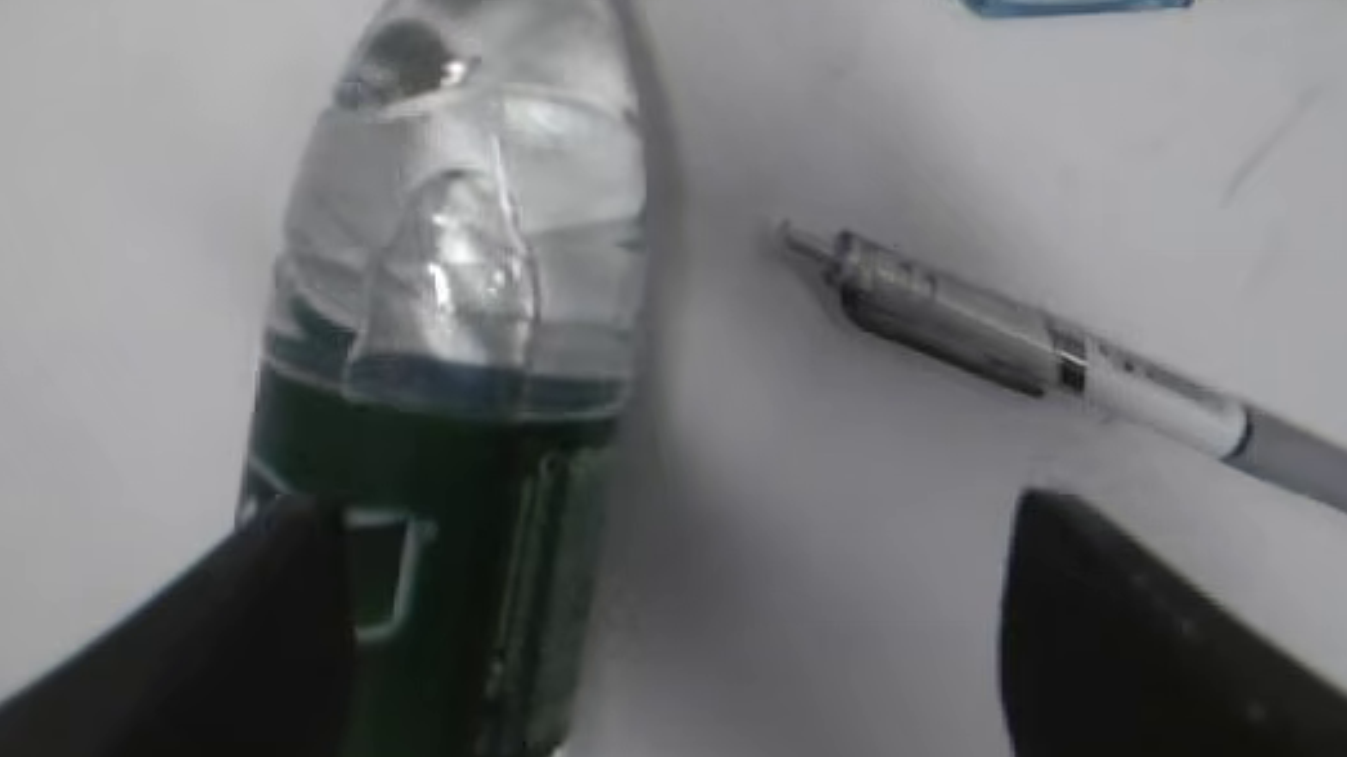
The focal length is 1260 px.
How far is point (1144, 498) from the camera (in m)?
0.250
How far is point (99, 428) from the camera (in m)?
0.237
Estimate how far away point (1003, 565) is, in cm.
24.9
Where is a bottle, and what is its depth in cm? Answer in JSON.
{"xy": [449, 338], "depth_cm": 18.5}
